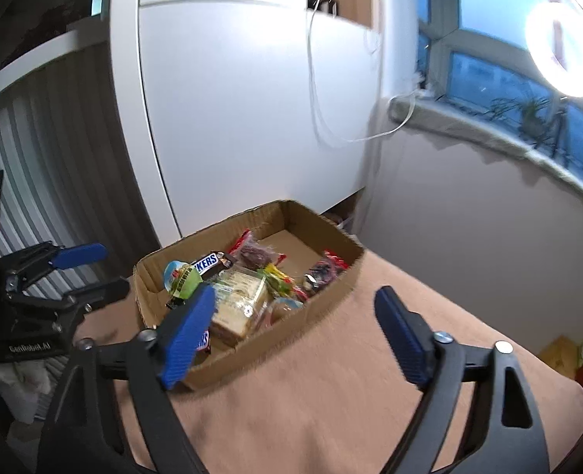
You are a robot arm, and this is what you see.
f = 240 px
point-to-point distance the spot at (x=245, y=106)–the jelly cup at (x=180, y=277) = 28.9 cm
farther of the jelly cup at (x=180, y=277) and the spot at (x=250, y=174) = The spot at (x=250, y=174)
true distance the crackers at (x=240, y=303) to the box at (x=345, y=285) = 12.6 cm
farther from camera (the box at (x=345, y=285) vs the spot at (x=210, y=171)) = The spot at (x=210, y=171)
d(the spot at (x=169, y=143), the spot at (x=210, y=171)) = 9.0 cm
